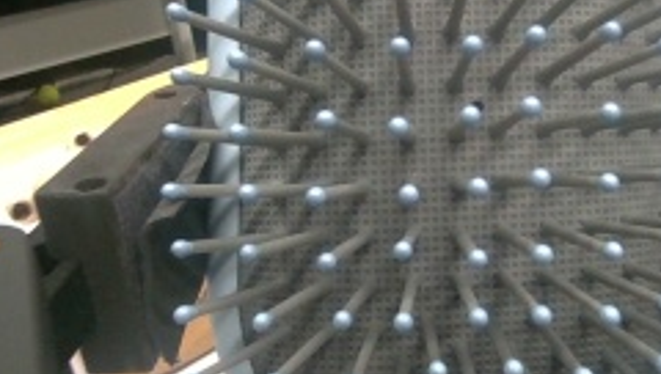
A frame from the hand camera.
Pixel (307, 105) sits 9.9 centimeters from the camera.
Pixel (436, 334) appears at a camera distance of 9.4 centimeters.
The range from the camera to the hairbrush @ (458, 174) is 9.5 centimeters.
As the crow flies, pixel (436, 334) to the hairbrush @ (458, 174) is 2.6 centimeters.
Seen from the camera, pixel (565, 39) lies at a depth of 9.5 centimeters.
